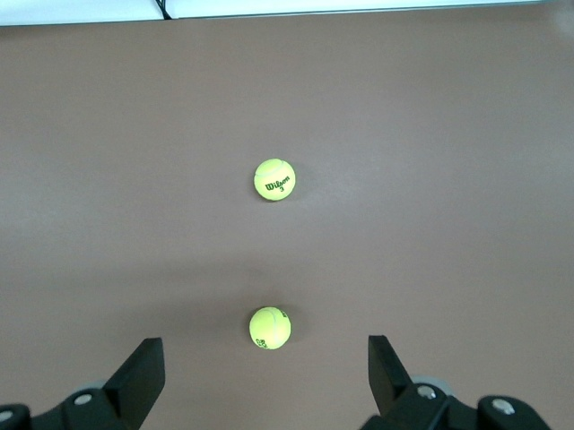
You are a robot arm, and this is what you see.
* **estimated width of the ball at (270, 326):** 7 centimeters
* **the ball at (270, 326) depth from viewpoint:** 55 centimeters
